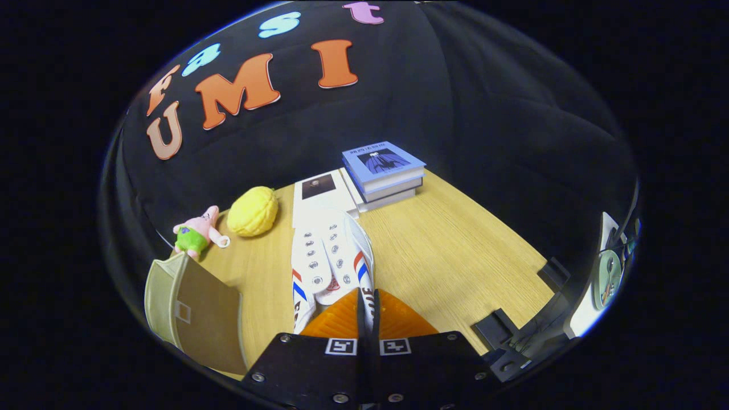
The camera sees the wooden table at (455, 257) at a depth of 30.9 cm.
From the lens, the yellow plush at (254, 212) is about 41.7 cm away.
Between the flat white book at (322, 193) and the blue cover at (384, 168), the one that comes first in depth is the blue cover.
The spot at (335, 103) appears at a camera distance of 60.8 cm.
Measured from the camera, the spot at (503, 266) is 25.9 cm away.
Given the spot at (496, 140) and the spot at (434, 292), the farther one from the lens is the spot at (496, 140).
